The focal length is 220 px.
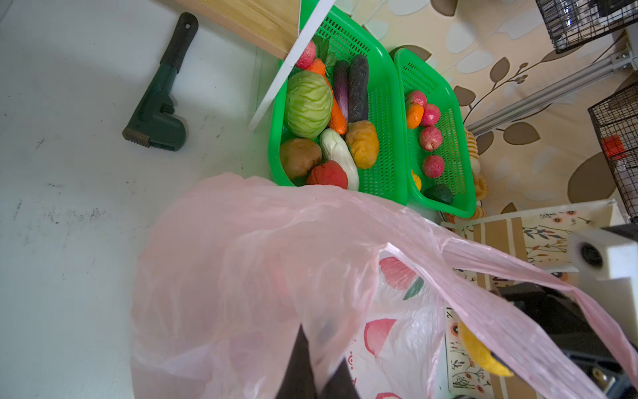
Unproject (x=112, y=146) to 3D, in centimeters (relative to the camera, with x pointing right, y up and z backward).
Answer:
(-25.2, 6.1, -27.2)

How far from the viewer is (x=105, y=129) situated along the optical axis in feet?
0.89

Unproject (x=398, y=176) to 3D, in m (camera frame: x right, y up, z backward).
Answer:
(0.150, 0.040, -0.415)

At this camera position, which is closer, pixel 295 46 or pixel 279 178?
pixel 295 46

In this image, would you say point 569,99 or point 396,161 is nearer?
point 396,161

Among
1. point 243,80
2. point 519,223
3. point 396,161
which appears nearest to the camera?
point 243,80

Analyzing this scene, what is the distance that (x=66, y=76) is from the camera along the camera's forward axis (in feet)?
0.87

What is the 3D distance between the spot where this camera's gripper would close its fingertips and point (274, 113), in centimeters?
25.9

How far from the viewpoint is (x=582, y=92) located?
0.62 meters

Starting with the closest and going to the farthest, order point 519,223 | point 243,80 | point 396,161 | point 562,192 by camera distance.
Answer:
point 243,80
point 396,161
point 519,223
point 562,192

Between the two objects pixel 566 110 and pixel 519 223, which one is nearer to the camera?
pixel 519 223

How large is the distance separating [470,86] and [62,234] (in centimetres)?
90.0

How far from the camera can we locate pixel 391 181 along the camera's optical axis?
42.3 centimetres

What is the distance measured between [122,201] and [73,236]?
0.171ft

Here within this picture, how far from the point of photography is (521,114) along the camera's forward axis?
2.359 feet

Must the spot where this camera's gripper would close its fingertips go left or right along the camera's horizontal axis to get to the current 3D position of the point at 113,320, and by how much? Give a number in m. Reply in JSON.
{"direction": "left", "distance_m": 0.219}

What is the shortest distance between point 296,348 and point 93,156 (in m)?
0.33

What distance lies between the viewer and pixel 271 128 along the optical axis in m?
0.29

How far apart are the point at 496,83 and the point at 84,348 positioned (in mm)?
977

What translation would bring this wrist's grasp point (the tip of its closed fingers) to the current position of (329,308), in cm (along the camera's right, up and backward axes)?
(0.6, 0.8, 0.1)

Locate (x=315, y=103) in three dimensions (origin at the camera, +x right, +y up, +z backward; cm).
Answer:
(-0.5, 13.6, -33.7)

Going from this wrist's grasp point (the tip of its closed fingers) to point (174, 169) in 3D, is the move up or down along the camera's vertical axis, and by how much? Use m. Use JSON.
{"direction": "up", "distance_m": 0.088}

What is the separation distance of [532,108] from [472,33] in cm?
37.3

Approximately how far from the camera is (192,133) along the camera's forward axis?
0.33m

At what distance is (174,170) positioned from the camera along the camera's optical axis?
0.990 feet

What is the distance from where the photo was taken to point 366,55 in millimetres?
486

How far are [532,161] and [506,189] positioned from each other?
3.87 inches
